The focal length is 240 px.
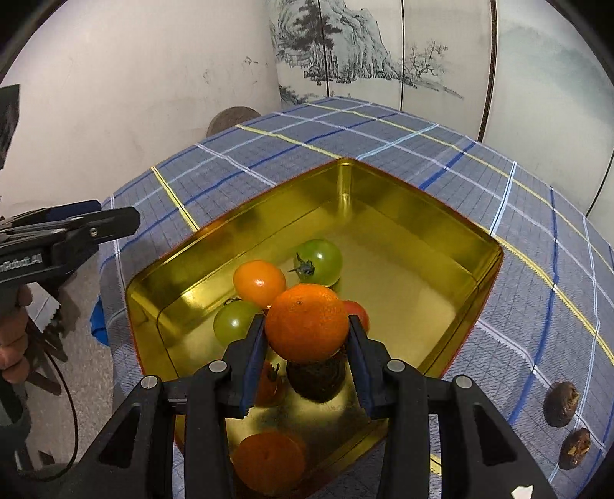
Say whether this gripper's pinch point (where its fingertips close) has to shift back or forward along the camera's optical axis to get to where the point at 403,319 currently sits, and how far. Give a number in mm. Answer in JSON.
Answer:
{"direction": "forward", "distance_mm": 30}

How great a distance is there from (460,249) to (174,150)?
169.5cm

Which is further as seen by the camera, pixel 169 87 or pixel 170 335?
pixel 169 87

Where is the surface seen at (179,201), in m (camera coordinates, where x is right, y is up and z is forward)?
(-0.176, 0.082, 0.290)

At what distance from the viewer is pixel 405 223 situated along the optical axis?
0.696 feet

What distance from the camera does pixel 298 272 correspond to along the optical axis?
6.41 inches

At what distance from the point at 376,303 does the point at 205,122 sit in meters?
1.684

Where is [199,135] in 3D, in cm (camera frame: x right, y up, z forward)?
(-73.5, 86.8, 135.2)

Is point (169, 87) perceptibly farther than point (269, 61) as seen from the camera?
No

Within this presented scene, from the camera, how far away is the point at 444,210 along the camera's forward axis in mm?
168

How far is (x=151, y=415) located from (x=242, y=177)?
1.018 ft

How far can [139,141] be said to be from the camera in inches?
43.24

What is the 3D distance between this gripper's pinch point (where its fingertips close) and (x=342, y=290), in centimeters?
5.9

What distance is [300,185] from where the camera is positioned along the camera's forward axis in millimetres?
206

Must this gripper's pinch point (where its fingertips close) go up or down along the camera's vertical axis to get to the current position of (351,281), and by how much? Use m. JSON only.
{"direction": "up", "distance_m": 0.020}

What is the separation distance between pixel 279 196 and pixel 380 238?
9.8 cm

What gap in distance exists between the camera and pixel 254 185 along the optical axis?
0.948 ft

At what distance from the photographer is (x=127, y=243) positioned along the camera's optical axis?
24.6 cm

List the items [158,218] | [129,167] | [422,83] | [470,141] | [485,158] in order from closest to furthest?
[158,218]
[485,158]
[470,141]
[422,83]
[129,167]

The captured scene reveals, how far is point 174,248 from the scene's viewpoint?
0.159m

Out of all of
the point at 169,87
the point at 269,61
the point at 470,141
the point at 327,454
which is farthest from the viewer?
the point at 269,61

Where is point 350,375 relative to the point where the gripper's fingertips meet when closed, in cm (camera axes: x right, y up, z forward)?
(2.8, -3.8, 0.9)

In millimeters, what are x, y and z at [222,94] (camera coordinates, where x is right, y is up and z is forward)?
(-574, 1151, 1263)

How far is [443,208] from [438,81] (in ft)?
2.961

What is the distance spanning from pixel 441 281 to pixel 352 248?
8.4cm

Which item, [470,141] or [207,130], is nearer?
[470,141]

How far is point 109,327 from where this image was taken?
0.554ft
